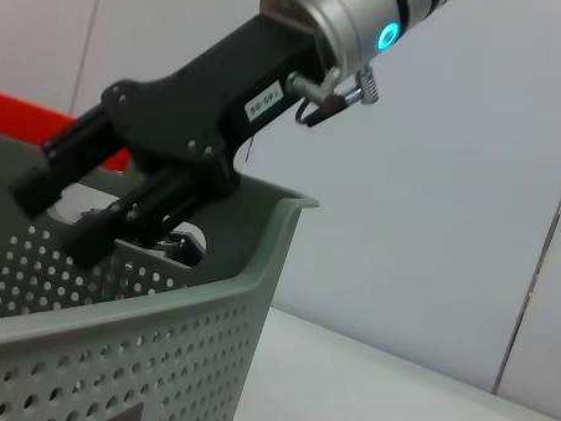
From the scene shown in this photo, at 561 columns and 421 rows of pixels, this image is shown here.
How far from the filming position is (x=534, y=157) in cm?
84.3

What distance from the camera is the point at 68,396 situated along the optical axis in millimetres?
228

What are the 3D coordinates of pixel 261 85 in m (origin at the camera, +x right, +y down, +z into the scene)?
(-0.010, -0.063, 0.386)

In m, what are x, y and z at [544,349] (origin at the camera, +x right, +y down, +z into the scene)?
(0.292, 0.155, 0.835)

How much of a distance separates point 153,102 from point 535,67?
580mm

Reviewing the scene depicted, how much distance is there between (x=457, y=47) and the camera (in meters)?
0.88

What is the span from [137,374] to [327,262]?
685 millimetres

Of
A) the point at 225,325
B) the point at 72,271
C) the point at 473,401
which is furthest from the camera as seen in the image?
the point at 473,401

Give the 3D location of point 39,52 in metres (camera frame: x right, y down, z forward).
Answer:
(-0.181, -0.118, 0.579)

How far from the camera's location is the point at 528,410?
2.710 ft

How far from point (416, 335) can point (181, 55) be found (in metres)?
0.42

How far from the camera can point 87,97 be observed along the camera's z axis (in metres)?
0.64

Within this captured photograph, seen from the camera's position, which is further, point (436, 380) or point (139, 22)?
point (436, 380)

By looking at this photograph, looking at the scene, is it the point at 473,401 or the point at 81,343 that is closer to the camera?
the point at 81,343

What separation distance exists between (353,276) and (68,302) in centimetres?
50.9

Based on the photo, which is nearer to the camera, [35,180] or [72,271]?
[35,180]

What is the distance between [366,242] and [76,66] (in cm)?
43.1

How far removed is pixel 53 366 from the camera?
216 mm

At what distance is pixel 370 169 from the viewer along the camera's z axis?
918 mm

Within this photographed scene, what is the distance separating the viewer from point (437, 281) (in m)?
0.88

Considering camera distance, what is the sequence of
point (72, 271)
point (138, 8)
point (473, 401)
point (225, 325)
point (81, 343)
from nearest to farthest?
point (81, 343) → point (225, 325) → point (72, 271) → point (138, 8) → point (473, 401)

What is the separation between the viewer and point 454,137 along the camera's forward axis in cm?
87.9

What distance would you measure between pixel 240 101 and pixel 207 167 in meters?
0.04
